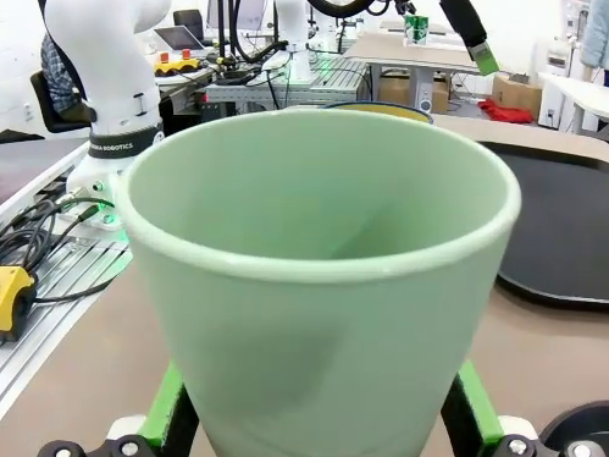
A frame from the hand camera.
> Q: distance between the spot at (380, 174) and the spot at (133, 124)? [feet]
The distance is about 1.9 feet.
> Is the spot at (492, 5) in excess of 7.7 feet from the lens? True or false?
True.
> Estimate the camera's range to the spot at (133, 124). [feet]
It's 2.0 feet away.
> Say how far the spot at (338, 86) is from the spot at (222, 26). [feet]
Just about 2.5 feet.
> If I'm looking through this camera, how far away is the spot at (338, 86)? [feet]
It's about 5.4 feet away.
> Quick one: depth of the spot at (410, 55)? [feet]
5.0 feet from the camera.
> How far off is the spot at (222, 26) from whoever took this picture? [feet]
The camera is 6.4 feet from the spot at (222, 26).
